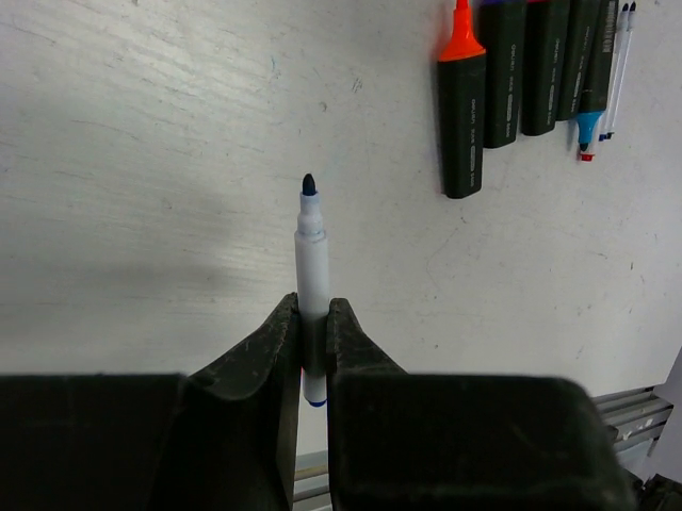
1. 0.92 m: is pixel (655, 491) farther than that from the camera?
no
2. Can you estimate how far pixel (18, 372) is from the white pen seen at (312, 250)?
roughly 0.125 m
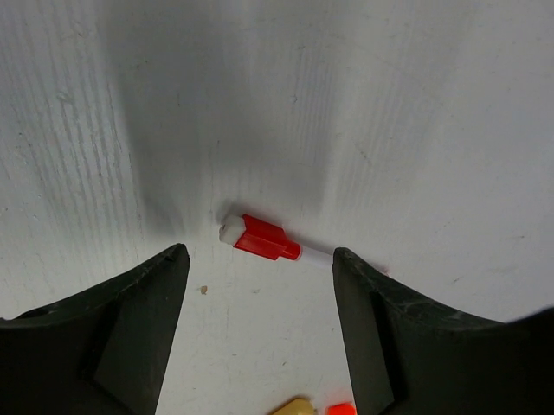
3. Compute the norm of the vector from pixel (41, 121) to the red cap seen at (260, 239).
roughly 0.095 m
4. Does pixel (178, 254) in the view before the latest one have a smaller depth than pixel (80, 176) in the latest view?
no
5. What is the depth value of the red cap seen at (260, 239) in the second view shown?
roughly 0.156 m
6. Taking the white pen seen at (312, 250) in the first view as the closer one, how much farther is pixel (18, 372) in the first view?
roughly 0.038 m
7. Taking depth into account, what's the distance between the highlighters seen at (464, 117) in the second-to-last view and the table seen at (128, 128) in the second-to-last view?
roughly 0.157 m
